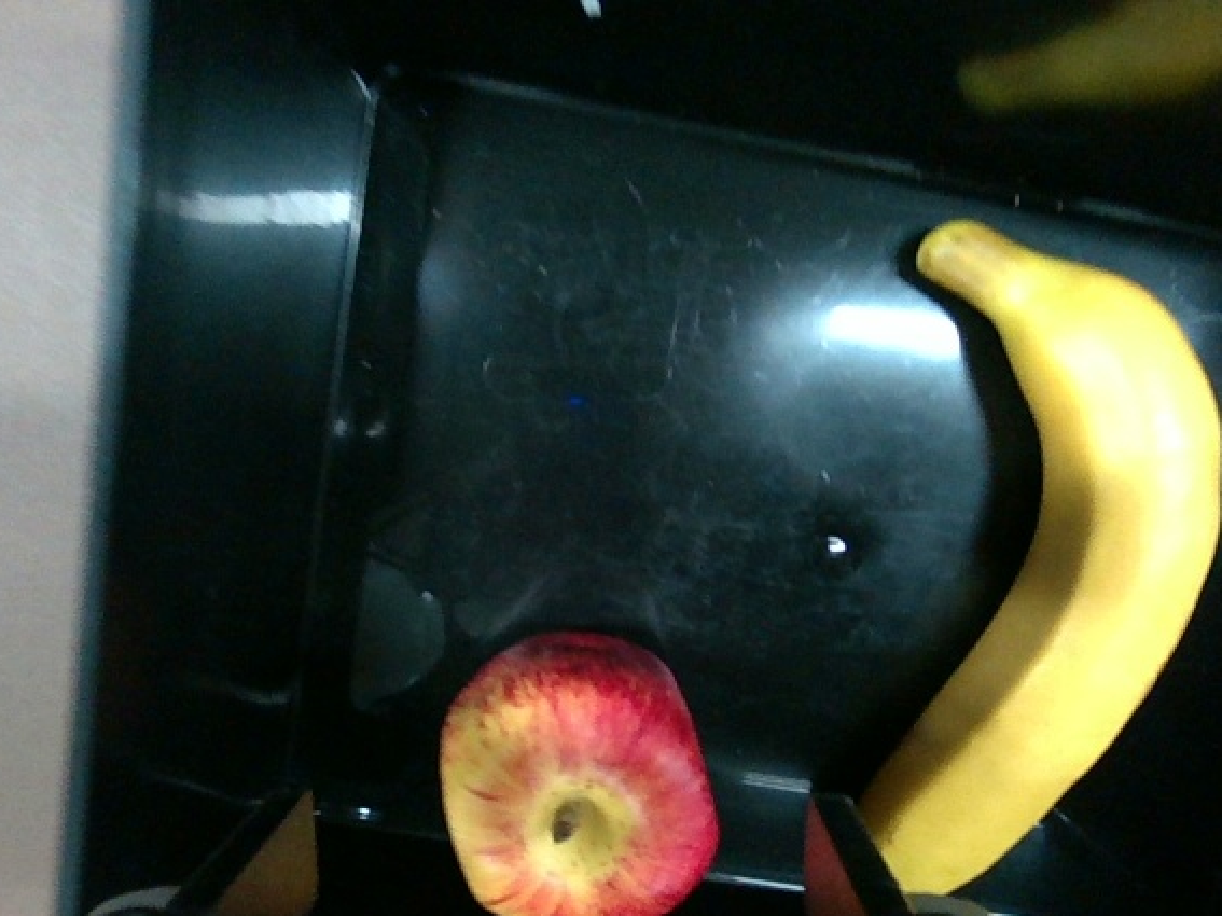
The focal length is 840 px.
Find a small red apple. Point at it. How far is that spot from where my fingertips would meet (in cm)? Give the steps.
Where the fingertips would meet: pixel (560, 842), depth ≈ 16.4 cm
Small red apple: pixel (574, 787), depth ≈ 18.7 cm
Forward = object depth − fingertip depth = 18.7 − 16.4 = 2.3 cm
Right of the fingertips ≈ 0.2 cm
Down from the fingertips ≈ -0.4 cm
Total distance = √(forward² + right² + down²) = √(2.3² + 0.2² + (-0.4)²) = 2.3 cm
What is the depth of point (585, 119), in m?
0.225
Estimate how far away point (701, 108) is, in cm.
21.7
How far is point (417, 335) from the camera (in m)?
0.233
